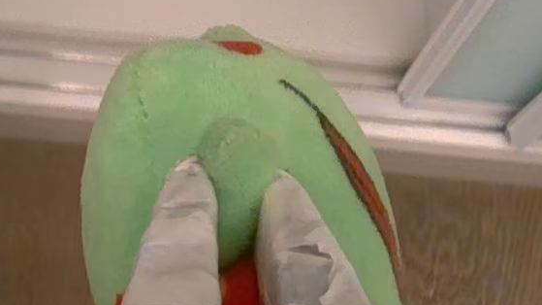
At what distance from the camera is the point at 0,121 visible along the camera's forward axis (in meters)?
0.72

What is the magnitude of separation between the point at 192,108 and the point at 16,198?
625 millimetres

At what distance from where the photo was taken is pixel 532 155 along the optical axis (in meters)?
0.79

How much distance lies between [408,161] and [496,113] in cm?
11.0

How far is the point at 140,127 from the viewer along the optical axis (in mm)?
153

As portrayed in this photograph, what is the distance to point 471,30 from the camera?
2.129ft

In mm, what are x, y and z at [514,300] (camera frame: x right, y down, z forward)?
(285, 177, 777)

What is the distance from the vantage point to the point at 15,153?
0.73 meters

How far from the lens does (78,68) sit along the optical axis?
2.357 feet

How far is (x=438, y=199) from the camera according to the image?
81.3 cm

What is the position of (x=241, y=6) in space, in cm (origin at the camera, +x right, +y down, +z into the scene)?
(-3.9, -17.6, 78.5)

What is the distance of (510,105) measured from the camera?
77.5 cm

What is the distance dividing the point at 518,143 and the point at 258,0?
34.6cm

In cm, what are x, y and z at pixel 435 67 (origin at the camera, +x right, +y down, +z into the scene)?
(16.9, -8.7, 70.4)

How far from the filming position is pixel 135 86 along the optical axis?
159 millimetres
